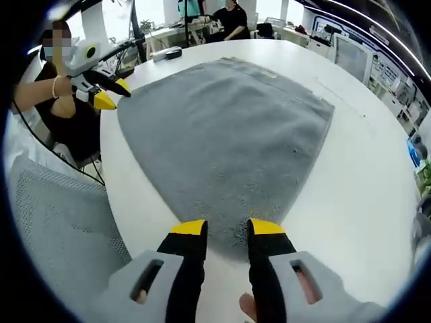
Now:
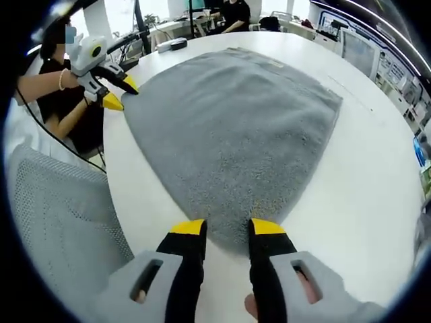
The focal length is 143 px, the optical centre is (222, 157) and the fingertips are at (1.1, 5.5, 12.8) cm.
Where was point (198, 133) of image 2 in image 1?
[193, 145]
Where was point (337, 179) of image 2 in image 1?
[328, 187]
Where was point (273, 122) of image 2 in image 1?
[265, 134]
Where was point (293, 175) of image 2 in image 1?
[286, 185]
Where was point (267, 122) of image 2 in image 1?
[260, 135]
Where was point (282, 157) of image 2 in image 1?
[274, 168]
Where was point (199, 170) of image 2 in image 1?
[195, 181]
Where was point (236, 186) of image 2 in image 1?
[231, 196]
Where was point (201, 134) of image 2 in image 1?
[196, 146]
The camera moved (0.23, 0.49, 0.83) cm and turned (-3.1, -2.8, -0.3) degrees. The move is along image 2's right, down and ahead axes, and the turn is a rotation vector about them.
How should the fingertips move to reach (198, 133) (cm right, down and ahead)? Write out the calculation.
In image 1: (193, 145)
Lens distortion: small
Without the rotation = (193, 145) rotated by (3.1, 2.8, 0.3) degrees = (200, 137)
Parallax in y = 137 - 133 = 4 px, too small to triangulate
Depth by eye ~ 17.3 cm
Right of the camera = (x - centre x) * depth / focal length = (198 - 222) * 17.3 / 143 = -2.9 cm
Down from the camera = (y - centre y) * depth / focal length = (133 - 157) * 17.3 / 143 = -2.9 cm
From the fingertips = (right, down, depth) - fingertips = (-2.9, -2.9, 17.3) - (1.1, 5.5, 12.8) = (-4.0, -8.4, 4.5) cm
Is that point where the fingertips would close? no
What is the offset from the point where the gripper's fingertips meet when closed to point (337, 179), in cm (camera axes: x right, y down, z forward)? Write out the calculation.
In image 1: (328, 187)
Lens distortion: too large to triangulate
Depth by eye ~ 13.7 cm
Right of the camera ~ 14.5 cm
Down from the camera ~ 2.8 cm
From the fingertips = (right, down, depth) - fingertips = (14.5, 2.8, 13.7) - (1.1, 5.5, 12.8) = (13.4, -2.7, 0.9) cm
Is that point where the fingertips would close? no
